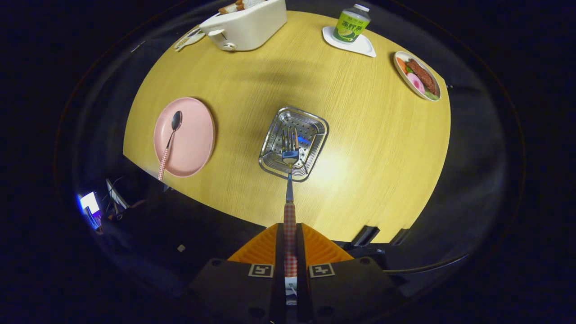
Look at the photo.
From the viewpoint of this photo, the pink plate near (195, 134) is 27.9cm away.
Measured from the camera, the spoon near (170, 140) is 28.1cm away.
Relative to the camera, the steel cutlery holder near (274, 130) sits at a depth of 27.6cm.
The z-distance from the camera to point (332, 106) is 26.3cm.
